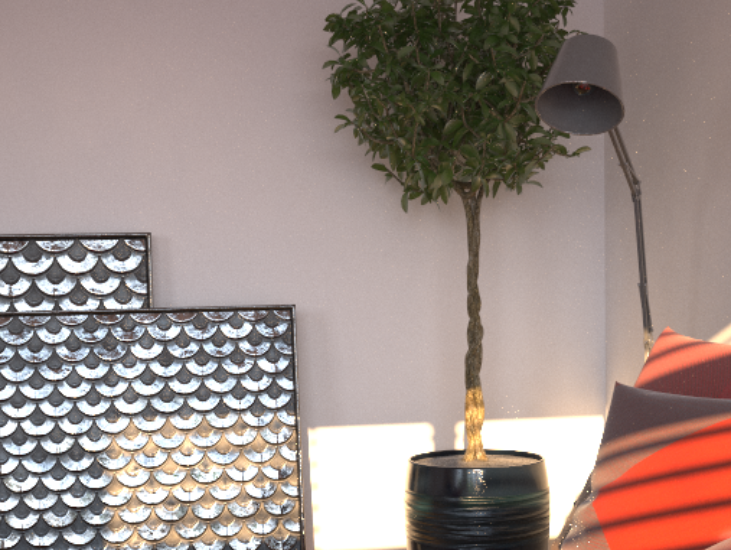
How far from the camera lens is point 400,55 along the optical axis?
3.54 m

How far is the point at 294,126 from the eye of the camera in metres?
4.08

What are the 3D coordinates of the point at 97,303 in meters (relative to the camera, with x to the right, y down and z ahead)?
(-0.81, 0.09, 3.86)

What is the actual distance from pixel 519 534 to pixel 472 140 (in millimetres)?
1147

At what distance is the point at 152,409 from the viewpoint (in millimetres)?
3783

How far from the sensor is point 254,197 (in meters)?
4.05

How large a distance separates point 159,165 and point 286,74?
19.4 inches

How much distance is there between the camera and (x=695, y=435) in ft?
6.69

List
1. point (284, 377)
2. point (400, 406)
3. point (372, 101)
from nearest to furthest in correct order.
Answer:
point (372, 101)
point (284, 377)
point (400, 406)

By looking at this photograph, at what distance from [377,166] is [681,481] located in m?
2.15

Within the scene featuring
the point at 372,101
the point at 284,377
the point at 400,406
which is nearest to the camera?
the point at 372,101

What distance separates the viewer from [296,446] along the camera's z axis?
3852 millimetres

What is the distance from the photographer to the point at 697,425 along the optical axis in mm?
2063

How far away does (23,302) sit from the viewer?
3.82 metres

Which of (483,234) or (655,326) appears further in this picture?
(483,234)

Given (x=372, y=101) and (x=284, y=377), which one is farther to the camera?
(x=284, y=377)

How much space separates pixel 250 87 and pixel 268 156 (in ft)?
0.72

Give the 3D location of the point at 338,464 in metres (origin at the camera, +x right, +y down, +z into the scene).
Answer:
(-0.09, 0.61, 4.09)

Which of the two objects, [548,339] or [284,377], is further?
[548,339]

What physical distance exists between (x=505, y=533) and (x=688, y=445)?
165cm

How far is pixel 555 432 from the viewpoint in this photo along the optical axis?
4241 mm

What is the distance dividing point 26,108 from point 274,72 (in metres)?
0.77

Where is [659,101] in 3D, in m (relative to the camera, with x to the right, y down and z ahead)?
(0.87, -0.51, 3.86)
